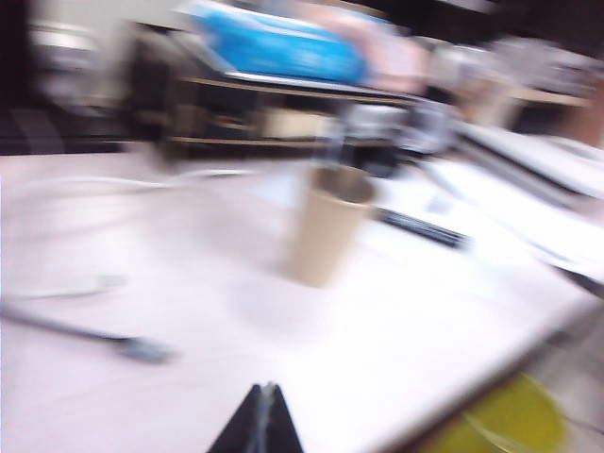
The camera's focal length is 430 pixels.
Quick sanity check: the surface at (80,76) more than 83 cm out from the camera? True or false?
false
Between the surface at (382,139) and the surface at (475,368), which is further from where the shot was taken?
The surface at (382,139) is more distant.
So how far away from us is the surface at (420,282) in this picture?
The camera is 43.1 cm from the surface at (420,282).
What's the depth to the surface at (465,329)?
Roughly 38.5 cm from the viewpoint.
